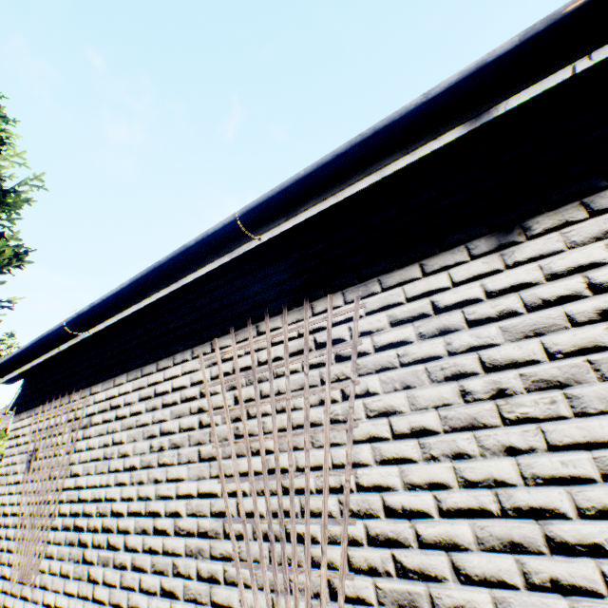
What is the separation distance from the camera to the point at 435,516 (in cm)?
141

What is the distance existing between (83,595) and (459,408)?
3471mm

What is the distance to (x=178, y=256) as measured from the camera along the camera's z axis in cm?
252

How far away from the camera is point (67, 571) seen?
279cm

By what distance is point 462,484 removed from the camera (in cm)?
138

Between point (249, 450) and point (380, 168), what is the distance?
2.01 metres

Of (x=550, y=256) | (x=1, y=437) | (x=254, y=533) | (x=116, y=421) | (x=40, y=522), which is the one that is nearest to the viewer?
(x=550, y=256)

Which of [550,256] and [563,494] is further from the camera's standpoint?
[550,256]

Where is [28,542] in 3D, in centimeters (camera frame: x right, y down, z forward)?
(-298, 258, 328)

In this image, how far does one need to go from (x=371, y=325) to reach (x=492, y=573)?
1202 mm

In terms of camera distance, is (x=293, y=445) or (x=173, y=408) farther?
(x=173, y=408)

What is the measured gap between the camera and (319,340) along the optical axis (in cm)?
203

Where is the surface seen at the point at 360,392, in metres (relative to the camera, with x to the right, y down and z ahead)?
(0.33, 0.52, 1.77)

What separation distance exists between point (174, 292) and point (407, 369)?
2.27 meters

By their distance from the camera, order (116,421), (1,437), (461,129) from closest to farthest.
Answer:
(461,129) < (116,421) < (1,437)

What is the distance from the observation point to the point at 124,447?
2.86m

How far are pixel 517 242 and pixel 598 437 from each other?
91cm

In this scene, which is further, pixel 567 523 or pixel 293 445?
pixel 293 445

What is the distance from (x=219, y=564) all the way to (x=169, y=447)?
3.10ft

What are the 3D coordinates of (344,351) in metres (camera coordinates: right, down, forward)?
(0.25, 0.30, 1.90)

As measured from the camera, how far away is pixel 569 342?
1323 millimetres

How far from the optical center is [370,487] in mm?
1595

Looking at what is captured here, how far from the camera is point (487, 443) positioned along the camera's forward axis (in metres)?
1.38
